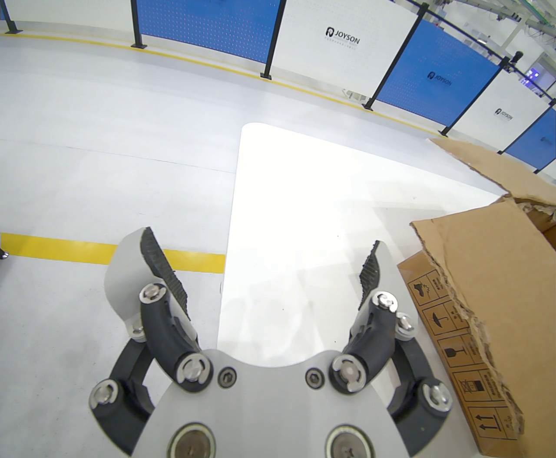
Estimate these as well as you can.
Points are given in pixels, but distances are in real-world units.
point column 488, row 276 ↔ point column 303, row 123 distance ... 6.9 feet
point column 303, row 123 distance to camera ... 6.4 feet
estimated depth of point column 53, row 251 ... 2.6 feet
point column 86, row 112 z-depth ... 4.2 feet
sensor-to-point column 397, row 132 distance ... 8.3 feet
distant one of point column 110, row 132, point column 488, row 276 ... point column 110, row 132
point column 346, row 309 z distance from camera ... 0.8 feet
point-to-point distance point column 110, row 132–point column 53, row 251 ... 2.7 feet
